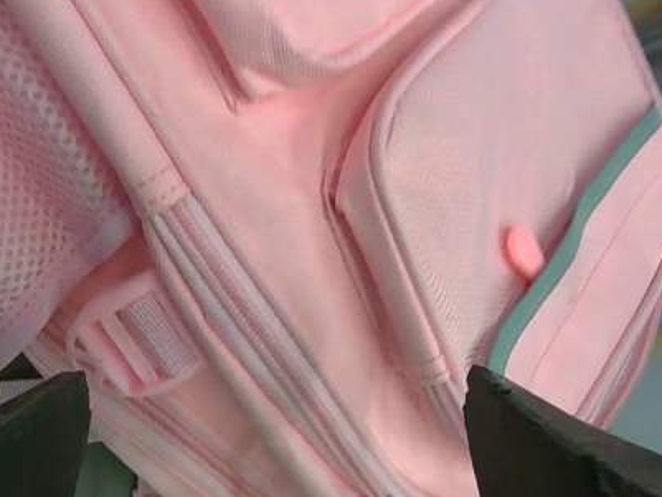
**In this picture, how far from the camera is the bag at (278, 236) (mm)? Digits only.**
170

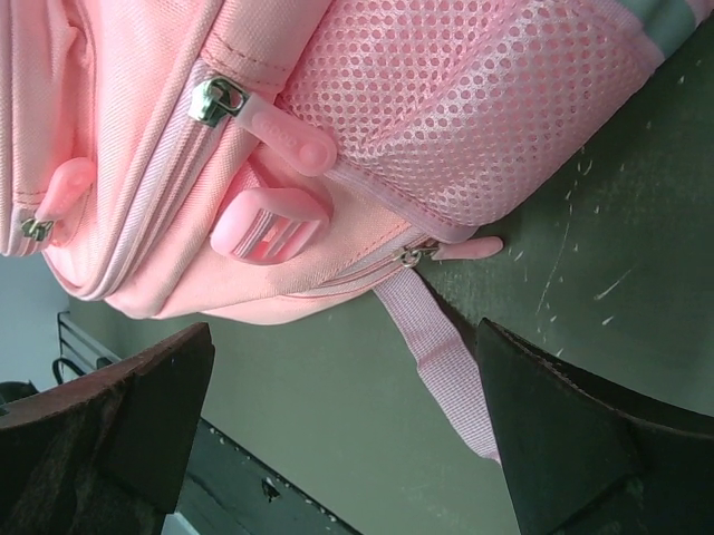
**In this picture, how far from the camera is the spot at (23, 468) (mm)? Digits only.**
63

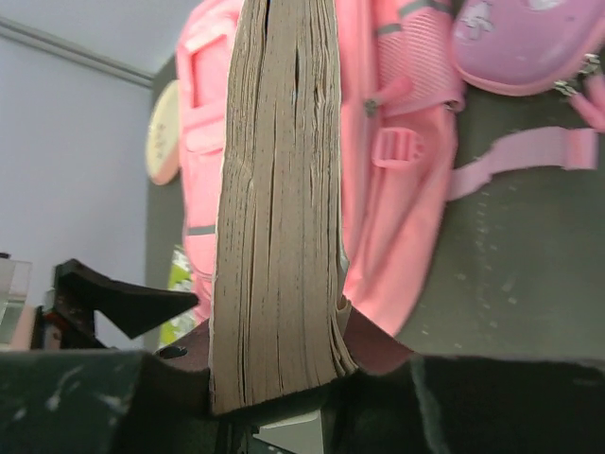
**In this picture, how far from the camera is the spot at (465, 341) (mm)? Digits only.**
285

